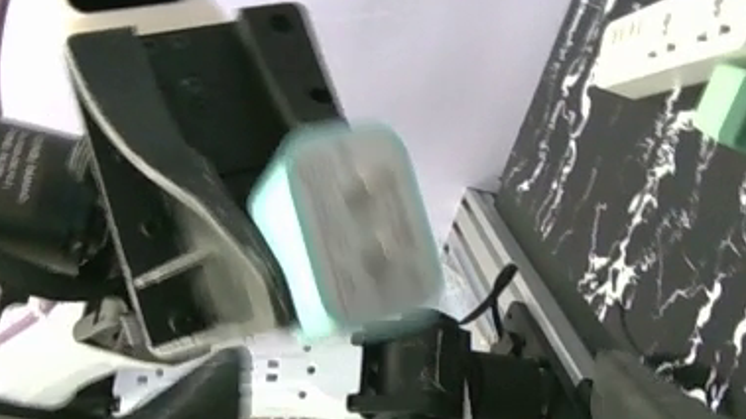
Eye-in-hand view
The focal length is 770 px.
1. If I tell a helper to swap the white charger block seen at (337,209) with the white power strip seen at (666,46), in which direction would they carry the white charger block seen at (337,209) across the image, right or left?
Right.
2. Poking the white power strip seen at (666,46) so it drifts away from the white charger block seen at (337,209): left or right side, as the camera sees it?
Left.
